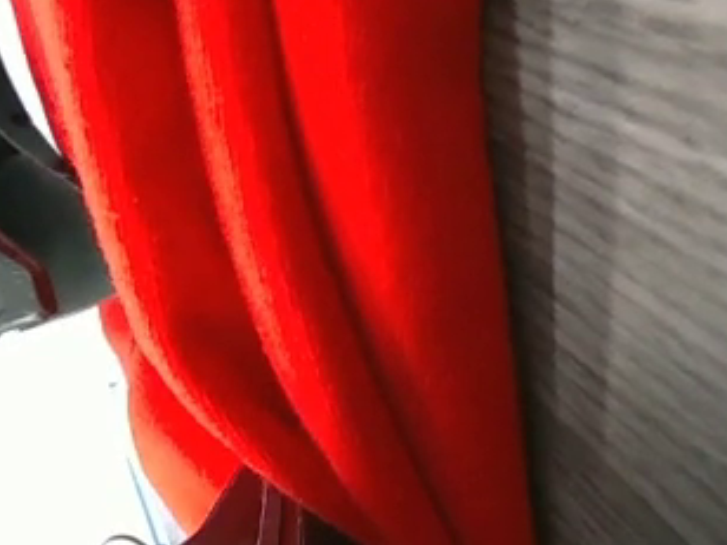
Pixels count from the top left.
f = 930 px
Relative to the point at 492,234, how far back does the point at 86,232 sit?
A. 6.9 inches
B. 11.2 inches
A. 6.9 inches
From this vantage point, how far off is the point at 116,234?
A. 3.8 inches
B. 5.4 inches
A. 3.8 inches
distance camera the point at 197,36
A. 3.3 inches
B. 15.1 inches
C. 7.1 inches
A. 3.3 inches
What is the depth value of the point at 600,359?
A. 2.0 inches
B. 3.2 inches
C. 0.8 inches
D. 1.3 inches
B. 3.2 inches
